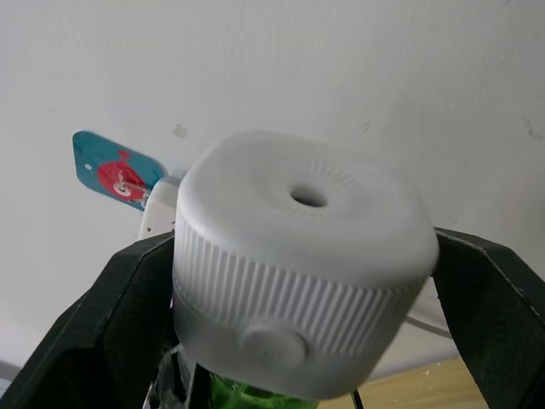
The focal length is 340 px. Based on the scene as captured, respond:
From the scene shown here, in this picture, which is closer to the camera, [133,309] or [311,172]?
[133,309]

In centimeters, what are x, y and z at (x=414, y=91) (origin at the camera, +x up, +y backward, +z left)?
(6.3, -18.9, -7.9)

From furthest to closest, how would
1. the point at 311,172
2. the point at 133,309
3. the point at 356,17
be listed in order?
1. the point at 356,17
2. the point at 311,172
3. the point at 133,309

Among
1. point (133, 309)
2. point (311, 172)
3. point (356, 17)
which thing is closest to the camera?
point (133, 309)

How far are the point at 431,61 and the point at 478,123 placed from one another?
46 mm

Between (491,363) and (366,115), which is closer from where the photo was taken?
(491,363)

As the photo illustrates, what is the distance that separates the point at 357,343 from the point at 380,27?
0.162 metres

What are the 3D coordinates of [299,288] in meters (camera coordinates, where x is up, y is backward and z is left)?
(-0.016, -0.066, -0.005)

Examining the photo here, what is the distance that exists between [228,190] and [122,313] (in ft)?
0.101

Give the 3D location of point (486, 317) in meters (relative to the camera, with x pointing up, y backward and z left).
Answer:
(-0.024, -0.071, -0.045)

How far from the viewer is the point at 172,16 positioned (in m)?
0.194

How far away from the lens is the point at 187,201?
0.069m

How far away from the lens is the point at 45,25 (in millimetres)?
214

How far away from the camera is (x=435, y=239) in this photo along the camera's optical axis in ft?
0.250

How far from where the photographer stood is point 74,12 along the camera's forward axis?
8.04 inches

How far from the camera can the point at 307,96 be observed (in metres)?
0.207

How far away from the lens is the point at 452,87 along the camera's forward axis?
18.3 cm

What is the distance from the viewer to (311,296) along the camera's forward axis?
0.218 feet

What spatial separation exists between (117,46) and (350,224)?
20.8 cm

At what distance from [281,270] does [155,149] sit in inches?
8.96

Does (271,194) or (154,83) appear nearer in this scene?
(271,194)

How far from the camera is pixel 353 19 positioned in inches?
6.88
